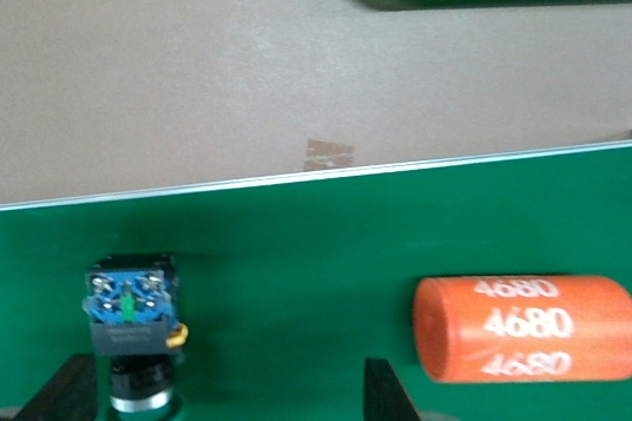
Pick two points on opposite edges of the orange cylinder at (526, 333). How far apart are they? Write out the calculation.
Physical span ≈ 4.6 cm
Edges: (526, 276), (526, 381)
Span in the image = 381 - 276 = 105 px
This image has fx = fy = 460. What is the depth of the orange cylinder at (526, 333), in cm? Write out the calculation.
Depth = focal length · physical span / span in the image = 460 · 4.6 / 105 = 20.2 cm
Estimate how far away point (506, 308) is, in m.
0.19
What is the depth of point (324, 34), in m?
0.27
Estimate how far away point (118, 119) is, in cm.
27.6
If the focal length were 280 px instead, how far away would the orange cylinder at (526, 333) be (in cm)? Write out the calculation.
Depth = focal length · physical span / span in the image = 280 · 4.6 / 105 = 12.3 cm
